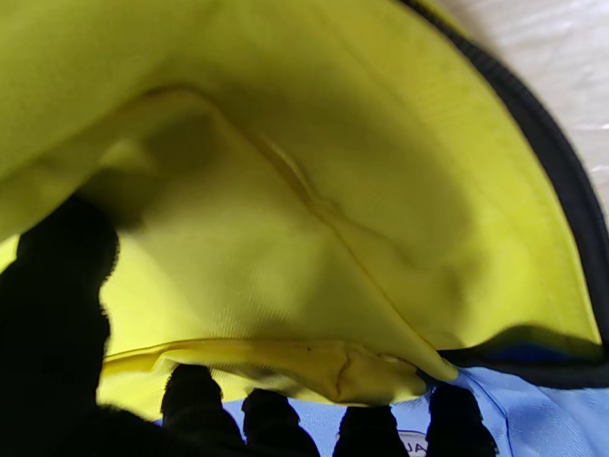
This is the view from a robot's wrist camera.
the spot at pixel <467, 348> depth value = 11 centimeters.
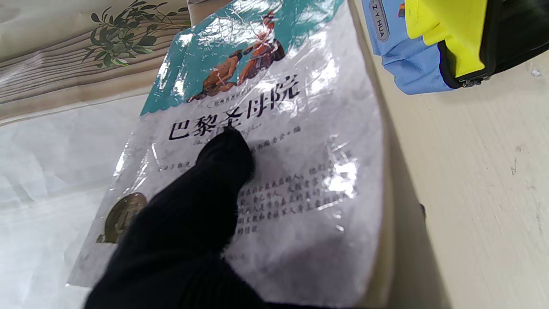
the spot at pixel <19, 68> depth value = 75 centimeters.
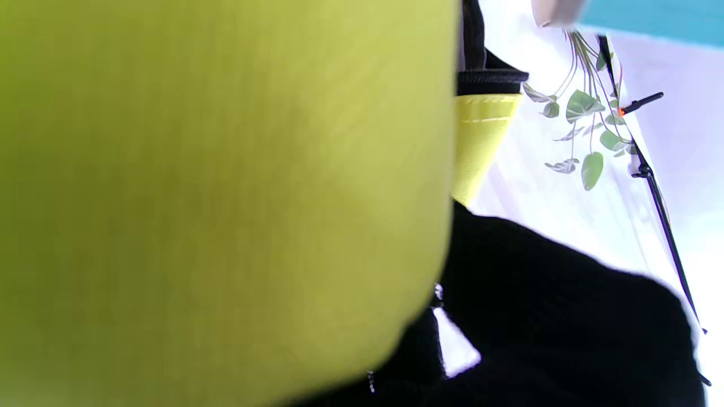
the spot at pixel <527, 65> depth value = 71 centimeters.
